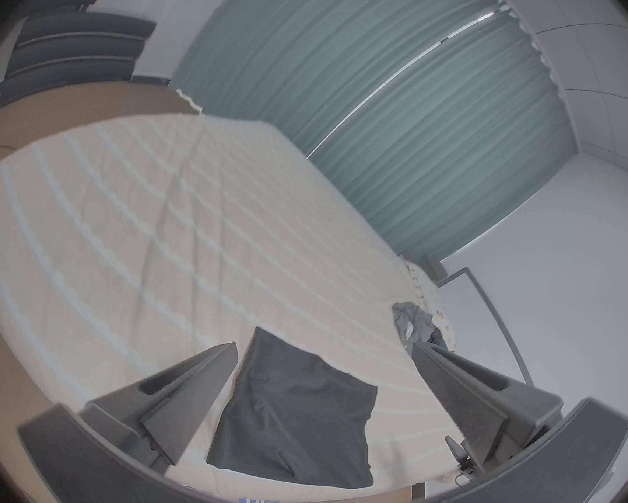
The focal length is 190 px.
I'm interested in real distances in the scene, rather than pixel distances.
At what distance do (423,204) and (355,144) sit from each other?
2.642ft

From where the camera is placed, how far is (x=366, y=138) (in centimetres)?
136.5

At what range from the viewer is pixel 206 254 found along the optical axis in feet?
1.040

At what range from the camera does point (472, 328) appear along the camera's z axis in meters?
1.103

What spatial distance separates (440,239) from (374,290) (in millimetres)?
1454

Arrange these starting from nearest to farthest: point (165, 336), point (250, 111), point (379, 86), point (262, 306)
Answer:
point (165, 336)
point (262, 306)
point (379, 86)
point (250, 111)

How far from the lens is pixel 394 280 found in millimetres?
1059

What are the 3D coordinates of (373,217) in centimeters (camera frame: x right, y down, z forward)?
(55.4, -31.9, 172.4)

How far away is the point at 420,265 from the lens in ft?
6.294

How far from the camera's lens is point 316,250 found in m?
0.609

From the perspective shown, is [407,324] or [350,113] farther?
[350,113]

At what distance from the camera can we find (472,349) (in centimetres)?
100.2

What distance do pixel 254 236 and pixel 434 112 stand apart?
1.662 meters

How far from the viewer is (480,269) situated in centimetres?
137.4

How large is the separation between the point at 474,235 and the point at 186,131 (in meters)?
2.361

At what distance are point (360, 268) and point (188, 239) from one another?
24.94 inches

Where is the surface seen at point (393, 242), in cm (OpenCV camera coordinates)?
(79.9, -9.6, 183.4)

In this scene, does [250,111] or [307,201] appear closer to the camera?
[307,201]

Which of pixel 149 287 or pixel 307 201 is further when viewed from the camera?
pixel 307 201

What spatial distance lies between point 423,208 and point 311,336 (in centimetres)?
167.7

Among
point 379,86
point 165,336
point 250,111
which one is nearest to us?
point 165,336

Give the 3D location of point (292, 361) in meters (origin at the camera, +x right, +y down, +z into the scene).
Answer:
(-0.038, 0.190, 0.304)

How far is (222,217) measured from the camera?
0.392 metres
